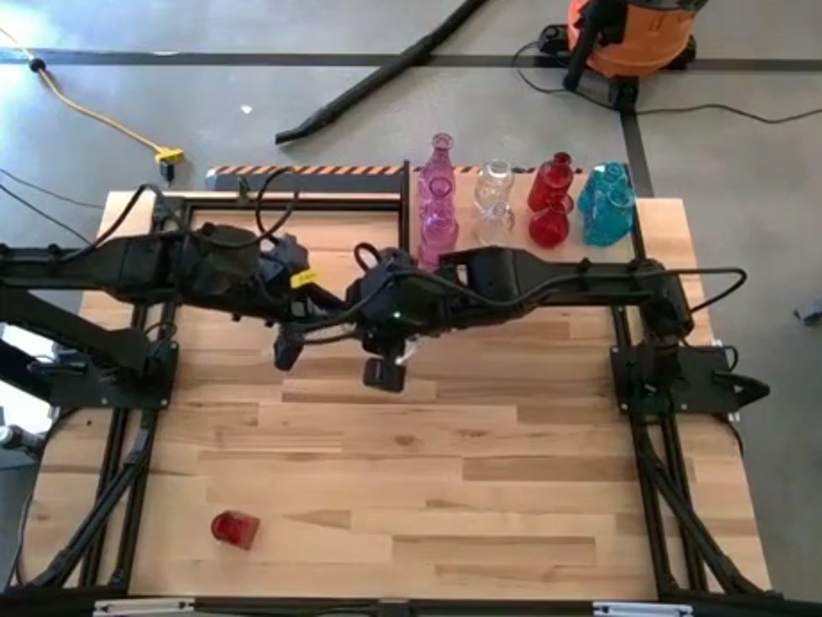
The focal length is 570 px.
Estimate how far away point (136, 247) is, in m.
0.627
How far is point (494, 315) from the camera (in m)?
0.585
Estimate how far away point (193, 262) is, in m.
0.598
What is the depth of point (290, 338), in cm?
64.0
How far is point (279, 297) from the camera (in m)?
0.670
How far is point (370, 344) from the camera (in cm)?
71.7
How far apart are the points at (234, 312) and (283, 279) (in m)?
0.076
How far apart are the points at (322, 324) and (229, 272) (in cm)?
17.4
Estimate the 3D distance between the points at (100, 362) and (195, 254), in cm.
41.7
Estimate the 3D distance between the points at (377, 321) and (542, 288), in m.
0.187
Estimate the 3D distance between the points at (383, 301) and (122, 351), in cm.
51.5
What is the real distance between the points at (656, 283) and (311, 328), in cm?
40.6
